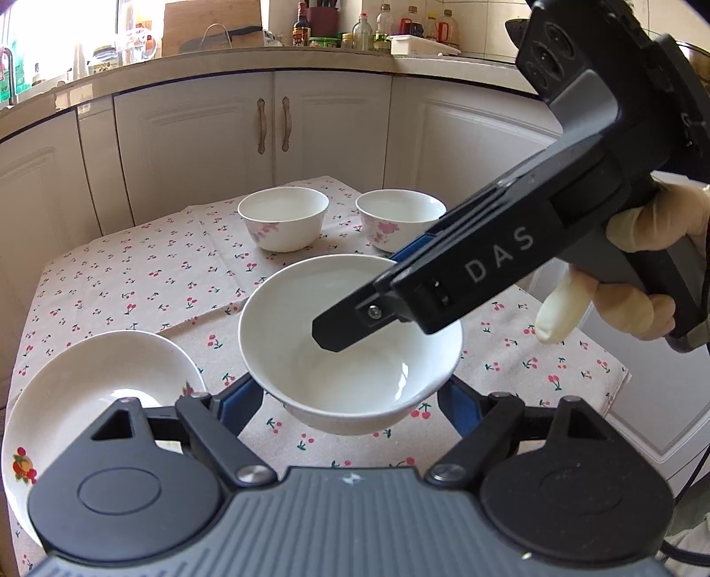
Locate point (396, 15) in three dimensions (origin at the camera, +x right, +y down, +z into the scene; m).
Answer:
(0.165, -1.035, 0.870)

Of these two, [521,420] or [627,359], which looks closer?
[521,420]

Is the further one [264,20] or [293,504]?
[264,20]

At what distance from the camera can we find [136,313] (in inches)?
11.67

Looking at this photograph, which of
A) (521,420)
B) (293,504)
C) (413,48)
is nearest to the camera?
(293,504)

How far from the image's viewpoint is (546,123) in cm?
53.2

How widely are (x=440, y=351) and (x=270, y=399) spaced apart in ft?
0.458

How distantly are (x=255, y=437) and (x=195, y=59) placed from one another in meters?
0.685

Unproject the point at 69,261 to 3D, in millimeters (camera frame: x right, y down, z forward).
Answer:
(-433, -57, 367)

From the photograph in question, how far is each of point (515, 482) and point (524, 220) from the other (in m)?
0.063

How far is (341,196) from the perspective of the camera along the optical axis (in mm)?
540

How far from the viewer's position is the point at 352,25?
2.938 feet

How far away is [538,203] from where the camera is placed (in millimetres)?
74

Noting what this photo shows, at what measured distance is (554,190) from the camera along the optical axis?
0.239ft

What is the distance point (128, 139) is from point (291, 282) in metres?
0.658

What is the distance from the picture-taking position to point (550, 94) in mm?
119

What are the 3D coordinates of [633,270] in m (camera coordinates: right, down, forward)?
(0.121, -0.012, 0.103)

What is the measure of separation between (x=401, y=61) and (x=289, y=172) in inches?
17.16

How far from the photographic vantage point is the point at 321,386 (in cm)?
16.1

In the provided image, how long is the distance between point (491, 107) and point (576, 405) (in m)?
0.764

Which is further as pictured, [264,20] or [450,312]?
[264,20]

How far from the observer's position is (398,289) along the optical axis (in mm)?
93

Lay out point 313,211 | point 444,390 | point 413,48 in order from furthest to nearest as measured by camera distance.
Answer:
point 413,48 → point 313,211 → point 444,390
